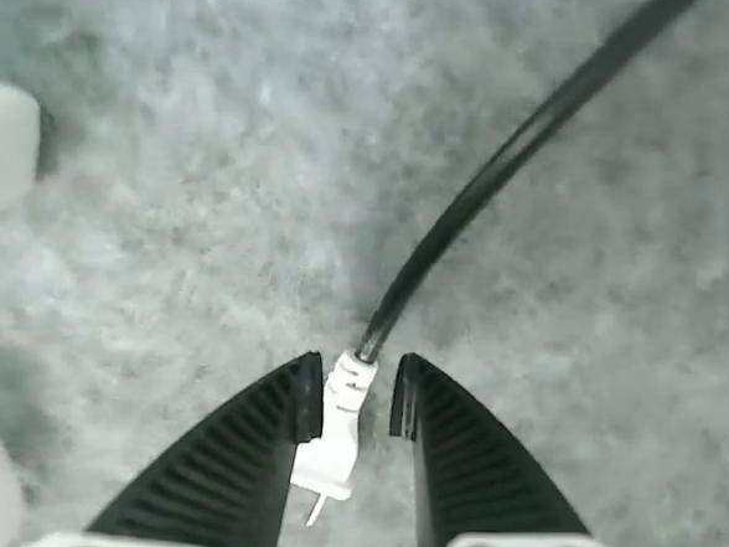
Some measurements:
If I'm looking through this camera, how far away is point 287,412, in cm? Roughly 10.7 centimeters from the viewpoint.
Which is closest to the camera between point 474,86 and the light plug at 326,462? I'd say point 474,86.
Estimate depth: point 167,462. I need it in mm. Somewhere near 90 millimeters.
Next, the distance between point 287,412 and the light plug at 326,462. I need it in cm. That's roughly 5.2 centimeters.
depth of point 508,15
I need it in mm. The camera is 112 millimeters from point 508,15.
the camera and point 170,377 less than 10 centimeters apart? no
